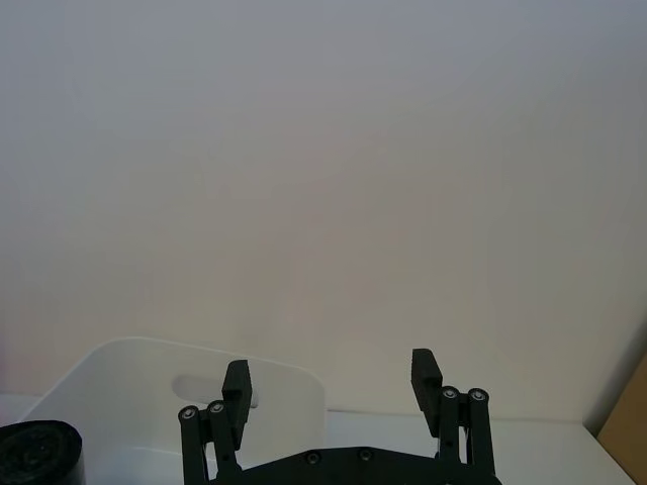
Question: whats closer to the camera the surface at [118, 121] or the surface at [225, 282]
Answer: the surface at [118, 121]

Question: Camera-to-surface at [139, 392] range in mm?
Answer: approximately 349 mm

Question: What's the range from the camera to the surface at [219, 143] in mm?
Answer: approximately 332 mm

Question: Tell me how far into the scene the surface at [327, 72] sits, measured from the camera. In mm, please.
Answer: approximately 314 mm

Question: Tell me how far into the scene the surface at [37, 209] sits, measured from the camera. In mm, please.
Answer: approximately 341 mm

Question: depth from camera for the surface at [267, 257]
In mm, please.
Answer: approximately 379 mm

